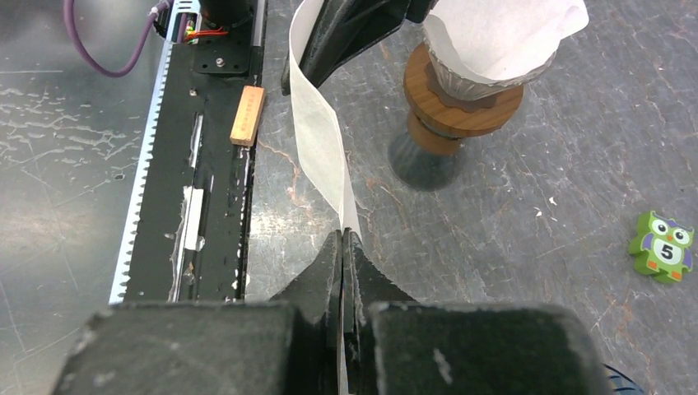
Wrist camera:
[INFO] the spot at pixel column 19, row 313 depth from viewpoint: 35 cm
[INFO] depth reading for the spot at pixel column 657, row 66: 49 cm
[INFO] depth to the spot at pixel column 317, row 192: 41 cm
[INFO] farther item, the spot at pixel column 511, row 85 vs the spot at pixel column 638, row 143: the spot at pixel column 638, row 143
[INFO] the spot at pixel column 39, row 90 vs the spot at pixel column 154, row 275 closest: the spot at pixel column 154, row 275
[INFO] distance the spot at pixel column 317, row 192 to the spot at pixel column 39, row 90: 37 cm
